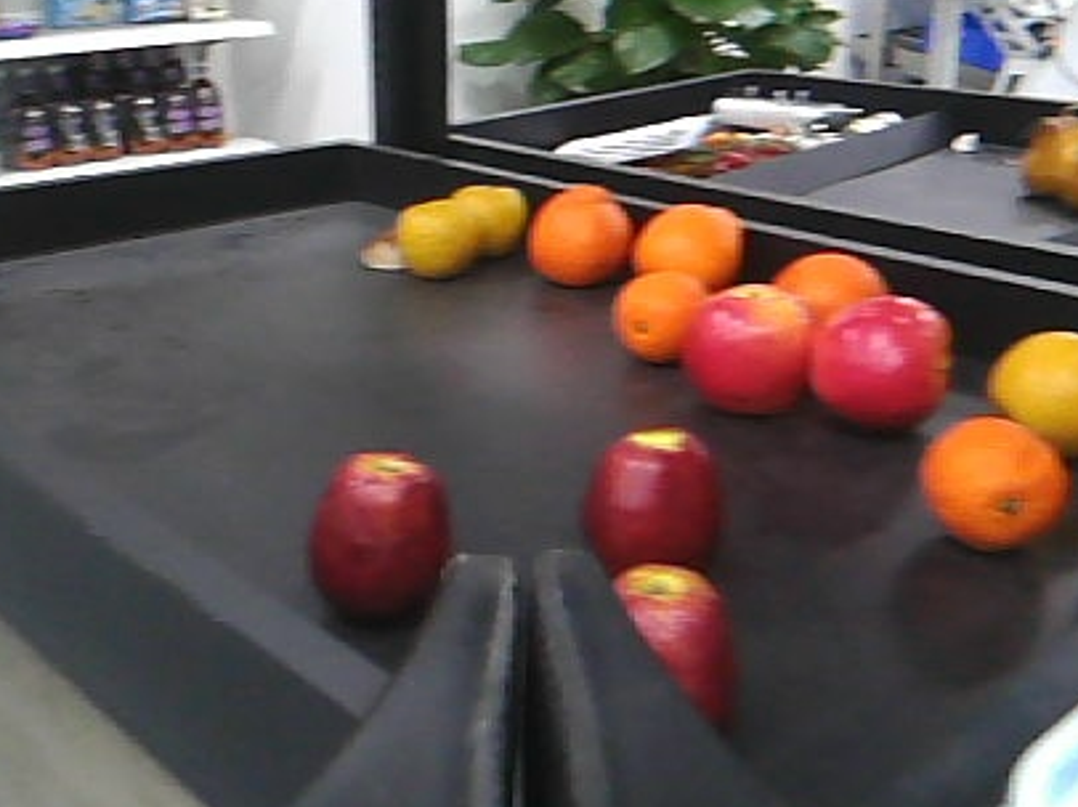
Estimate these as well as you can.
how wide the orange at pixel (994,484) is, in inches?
Around 2.8in across.
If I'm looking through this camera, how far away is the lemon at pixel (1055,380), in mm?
That's 820mm.
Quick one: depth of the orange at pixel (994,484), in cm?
Depth: 70.9cm.
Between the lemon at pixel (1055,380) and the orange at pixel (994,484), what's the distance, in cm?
About 14.5cm.
